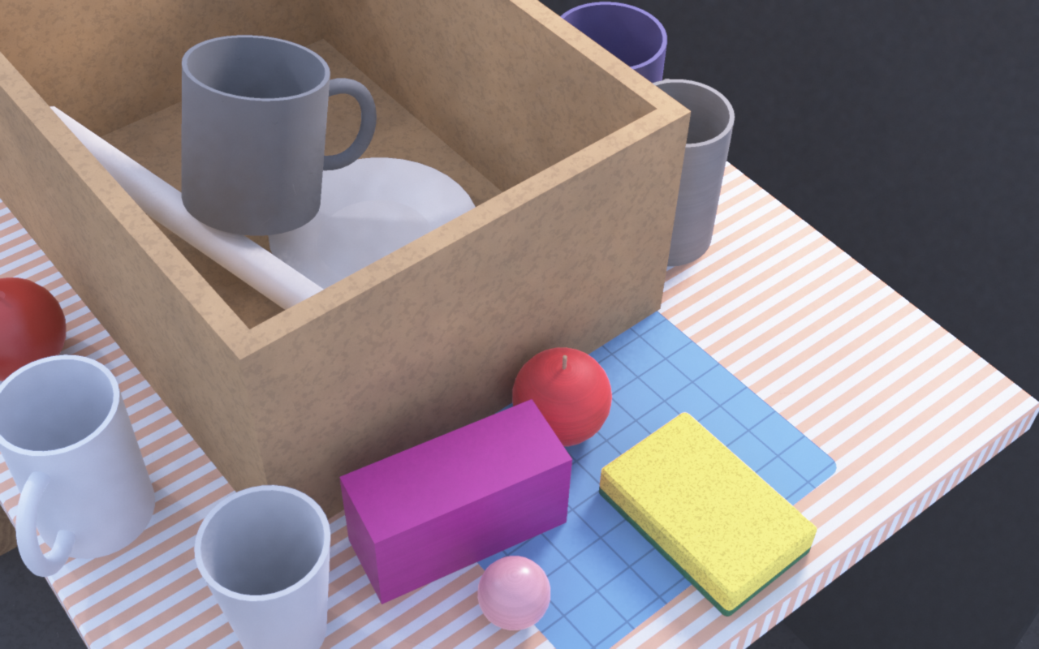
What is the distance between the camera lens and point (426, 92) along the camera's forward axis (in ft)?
3.15

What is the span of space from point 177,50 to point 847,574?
1.02 m

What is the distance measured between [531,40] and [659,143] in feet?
0.42

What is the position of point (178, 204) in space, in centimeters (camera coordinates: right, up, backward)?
(-22.1, 7.8, -84.0)

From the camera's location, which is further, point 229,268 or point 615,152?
point 229,268

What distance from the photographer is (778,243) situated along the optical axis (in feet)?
3.01

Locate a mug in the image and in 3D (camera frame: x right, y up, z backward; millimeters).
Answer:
(78, 479), at (-233, -82, -683)

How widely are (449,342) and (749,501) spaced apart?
195 millimetres

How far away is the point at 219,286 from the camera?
0.87 m

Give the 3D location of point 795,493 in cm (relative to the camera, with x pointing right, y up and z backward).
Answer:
(16.5, -10.2, -77.7)

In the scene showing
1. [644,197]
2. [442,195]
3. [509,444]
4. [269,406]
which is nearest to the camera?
[269,406]

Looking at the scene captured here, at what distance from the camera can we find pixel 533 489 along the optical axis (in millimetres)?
715

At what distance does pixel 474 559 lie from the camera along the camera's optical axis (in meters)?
0.74

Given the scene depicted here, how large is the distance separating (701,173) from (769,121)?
0.49m

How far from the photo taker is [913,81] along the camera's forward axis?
1.12 m

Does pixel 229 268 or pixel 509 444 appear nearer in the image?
pixel 509 444

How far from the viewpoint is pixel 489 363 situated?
2.528ft

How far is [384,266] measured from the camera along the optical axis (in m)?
0.66
